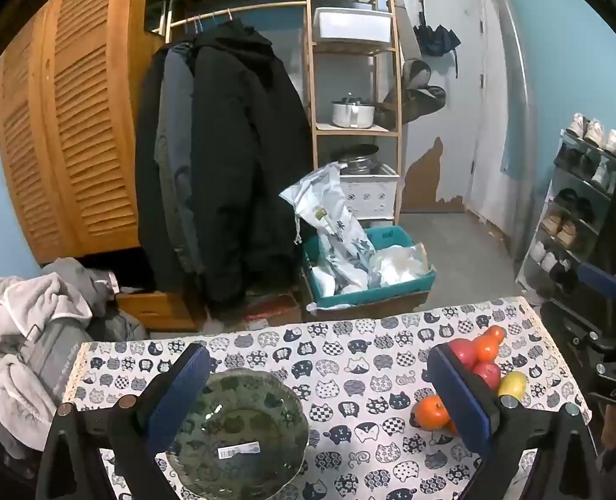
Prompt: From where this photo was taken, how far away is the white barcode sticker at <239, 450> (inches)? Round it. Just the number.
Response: 13

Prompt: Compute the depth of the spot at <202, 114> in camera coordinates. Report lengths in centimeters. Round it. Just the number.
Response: 52

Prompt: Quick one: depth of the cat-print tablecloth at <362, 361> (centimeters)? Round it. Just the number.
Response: 46

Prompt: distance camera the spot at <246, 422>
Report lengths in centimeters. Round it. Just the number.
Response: 37

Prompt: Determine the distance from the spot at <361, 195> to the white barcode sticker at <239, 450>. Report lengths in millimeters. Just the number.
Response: 785

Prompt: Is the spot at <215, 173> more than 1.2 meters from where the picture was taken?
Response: no

